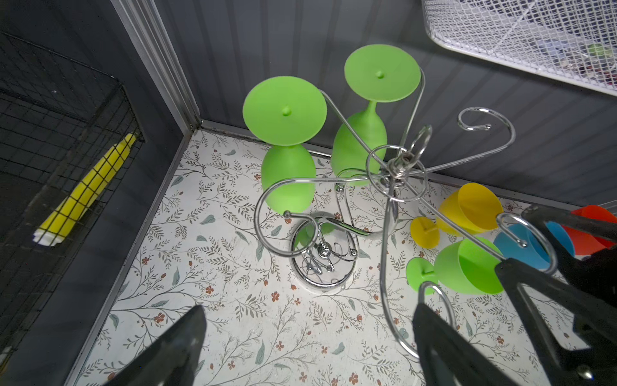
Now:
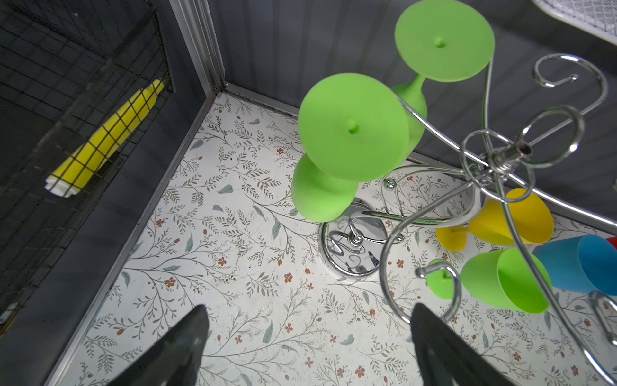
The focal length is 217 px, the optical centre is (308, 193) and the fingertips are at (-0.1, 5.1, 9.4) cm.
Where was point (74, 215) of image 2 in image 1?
[60, 260]
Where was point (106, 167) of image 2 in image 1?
[87, 215]
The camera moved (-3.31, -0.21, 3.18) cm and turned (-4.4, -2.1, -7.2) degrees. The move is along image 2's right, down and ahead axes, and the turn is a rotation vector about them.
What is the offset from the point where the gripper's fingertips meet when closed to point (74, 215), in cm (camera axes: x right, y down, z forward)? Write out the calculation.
Match in image 1: (60, 260)
Lens distortion: small
Corrected for the turn = (60, 260) rotated by (4.4, 2.1, 7.2) degrees = (76, 211)
Shift in y = 211 - 215 = -4 px, too small to triangulate
Depth ≈ 15.8 cm
Right of the camera = (x - centre x) * depth / focal length = (74 - 308) * 15.8 / 217 = -17.0 cm
Down from the camera = (y - centre y) * depth / focal length = (215 - 193) * 15.8 / 217 = 1.6 cm
Offset = (right, down, depth) - fingertips = (-17.0, 1.6, 15.8) - (-0.1, 5.1, 9.4) = (-16.9, -3.5, 6.4) cm
Is that point where the fingertips would close? no
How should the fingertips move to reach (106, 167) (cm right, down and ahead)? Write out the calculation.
Match in image 1: (87, 215)
Lens distortion: small
Corrected for the turn = (87, 215) rotated by (4.4, 2.1, 7.2) degrees = (103, 171)
Shift in y = 171 - 167 = 4 px, too small to triangulate
Depth ≈ 16.6 cm
Right of the camera ≈ -15.6 cm
Down from the camera ≈ -1.9 cm
Offset = (right, down, depth) - fingertips = (-15.6, -1.9, 16.6) - (-0.1, 5.1, 9.4) = (-15.5, -7.0, 7.2) cm
Is that point where the fingertips would close? no
